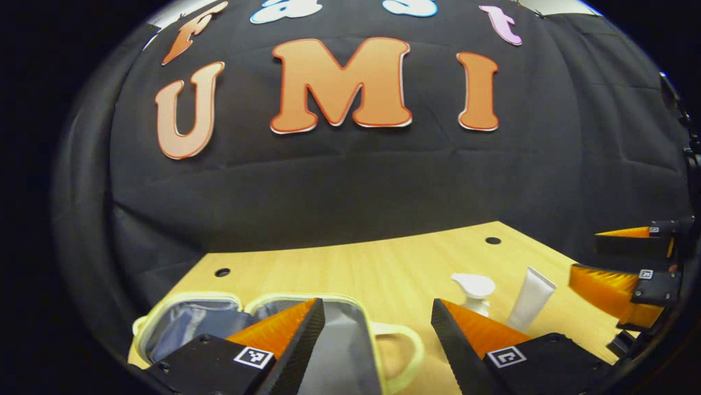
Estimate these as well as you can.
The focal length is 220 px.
- point (x=343, y=301)-point (x=464, y=70) closer to camera: point (x=343, y=301)
- point (x=236, y=301)-point (x=209, y=217) closer to camera: point (x=236, y=301)
- distance camera to point (x=365, y=246) (m): 0.691
- sensor-to-point (x=337, y=217) distance (m): 0.670
- point (x=204, y=228) depth (from camera) (m): 0.635
